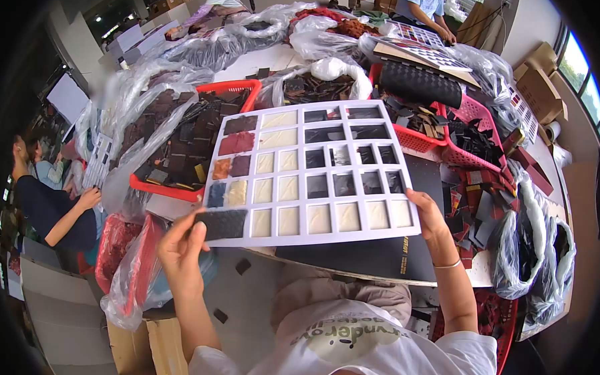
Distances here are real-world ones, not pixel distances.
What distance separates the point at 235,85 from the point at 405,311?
91.5cm

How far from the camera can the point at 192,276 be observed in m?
0.210

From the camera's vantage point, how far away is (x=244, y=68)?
90.6 cm

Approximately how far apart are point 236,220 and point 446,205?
1.744 feet

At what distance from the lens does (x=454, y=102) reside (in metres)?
0.508

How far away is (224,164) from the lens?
0.426 metres

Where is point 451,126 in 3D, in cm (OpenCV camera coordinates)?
(49.7, -20.3, 51.7)

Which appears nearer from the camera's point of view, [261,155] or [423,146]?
[261,155]

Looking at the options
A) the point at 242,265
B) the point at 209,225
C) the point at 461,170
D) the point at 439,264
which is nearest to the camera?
the point at 209,225

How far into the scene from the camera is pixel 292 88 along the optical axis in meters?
0.605

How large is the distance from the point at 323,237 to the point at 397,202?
150 mm

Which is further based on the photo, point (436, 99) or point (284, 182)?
point (436, 99)

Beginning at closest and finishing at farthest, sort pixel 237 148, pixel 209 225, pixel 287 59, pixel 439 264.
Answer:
pixel 209 225 → pixel 439 264 → pixel 237 148 → pixel 287 59

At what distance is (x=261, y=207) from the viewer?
1.210 feet

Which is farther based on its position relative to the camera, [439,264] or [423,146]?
[423,146]

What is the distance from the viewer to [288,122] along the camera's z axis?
0.467m

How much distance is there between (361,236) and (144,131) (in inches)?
28.21

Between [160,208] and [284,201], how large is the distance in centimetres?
48.2

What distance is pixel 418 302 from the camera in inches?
37.70

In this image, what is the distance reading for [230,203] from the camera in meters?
0.380

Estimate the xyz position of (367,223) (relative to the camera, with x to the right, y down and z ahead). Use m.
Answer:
(0.115, 0.060, 0.330)

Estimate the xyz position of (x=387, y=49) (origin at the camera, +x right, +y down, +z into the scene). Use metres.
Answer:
(0.355, -0.568, 0.642)

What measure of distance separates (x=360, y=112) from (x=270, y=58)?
0.747 metres
